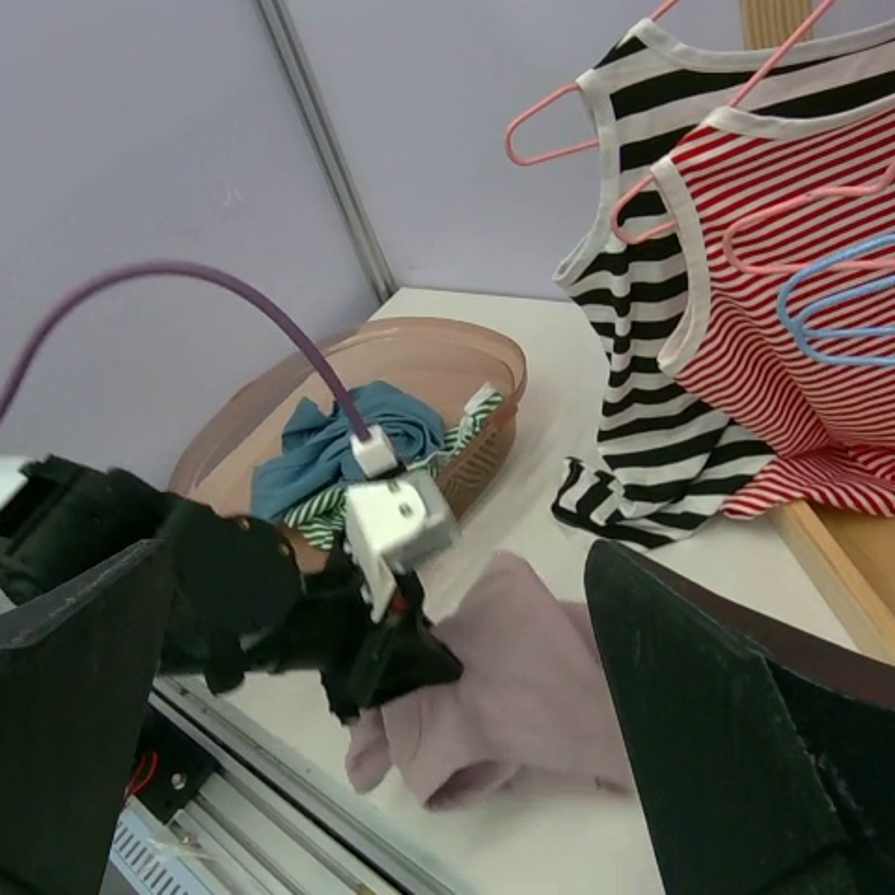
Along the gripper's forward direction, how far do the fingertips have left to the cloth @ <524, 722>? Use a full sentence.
Ignoring sideways offset, the cloth @ <524, 722> is ahead of the fingertips along the gripper's axis by 0.097 meters.
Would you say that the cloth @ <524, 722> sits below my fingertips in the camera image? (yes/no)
Yes.
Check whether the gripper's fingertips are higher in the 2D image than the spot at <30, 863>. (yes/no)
Yes.
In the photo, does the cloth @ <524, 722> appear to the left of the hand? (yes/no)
No.
